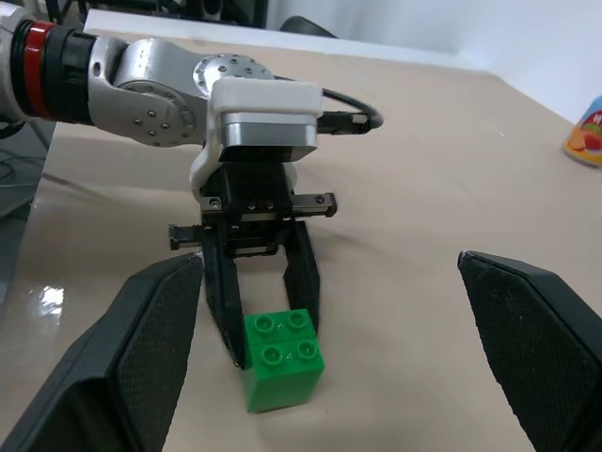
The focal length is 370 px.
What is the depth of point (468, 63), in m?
0.833
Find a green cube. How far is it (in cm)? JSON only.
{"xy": [285, 372], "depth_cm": 17.3}
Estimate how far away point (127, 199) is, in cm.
29.2
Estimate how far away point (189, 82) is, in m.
0.229
